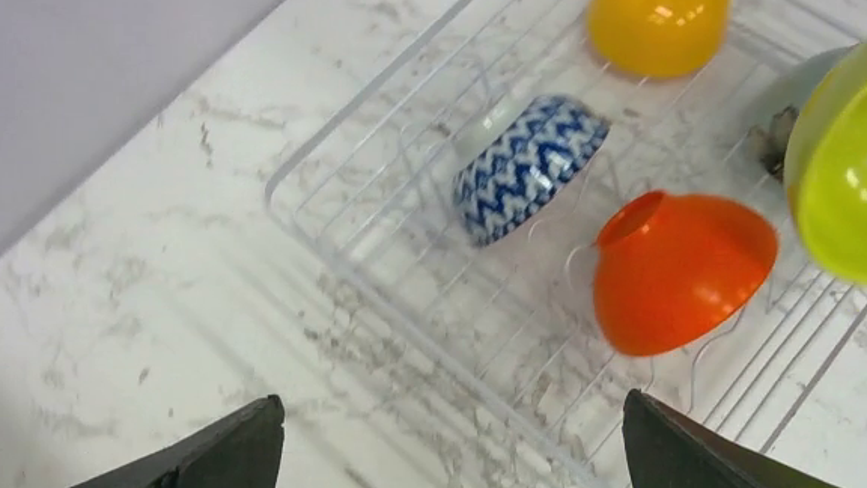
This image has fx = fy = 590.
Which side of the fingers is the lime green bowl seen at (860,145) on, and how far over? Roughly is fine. 0.16 m to the right
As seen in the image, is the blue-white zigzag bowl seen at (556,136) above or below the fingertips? above
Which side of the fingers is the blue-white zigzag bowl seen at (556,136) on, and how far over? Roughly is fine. 0.06 m to the right
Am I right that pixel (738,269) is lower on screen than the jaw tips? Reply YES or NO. NO
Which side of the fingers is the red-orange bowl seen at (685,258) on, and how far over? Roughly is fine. 0.12 m to the right
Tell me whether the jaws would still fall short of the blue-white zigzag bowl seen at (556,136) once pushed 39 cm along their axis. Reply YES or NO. NO
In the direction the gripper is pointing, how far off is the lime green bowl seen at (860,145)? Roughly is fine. 0.12 m
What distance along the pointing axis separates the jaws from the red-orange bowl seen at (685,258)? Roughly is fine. 0.14 m
